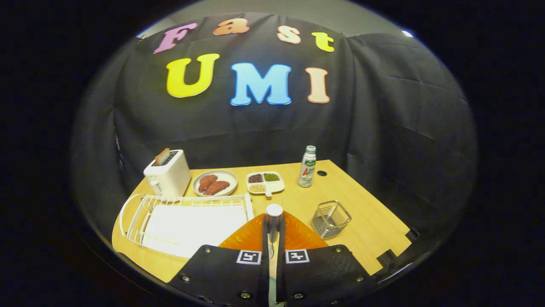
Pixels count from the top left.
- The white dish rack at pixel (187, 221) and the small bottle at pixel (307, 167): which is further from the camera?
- The small bottle.
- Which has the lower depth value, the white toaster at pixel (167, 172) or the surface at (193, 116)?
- The white toaster at pixel (167, 172).
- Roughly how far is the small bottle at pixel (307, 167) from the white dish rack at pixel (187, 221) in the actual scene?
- 49.1 cm.
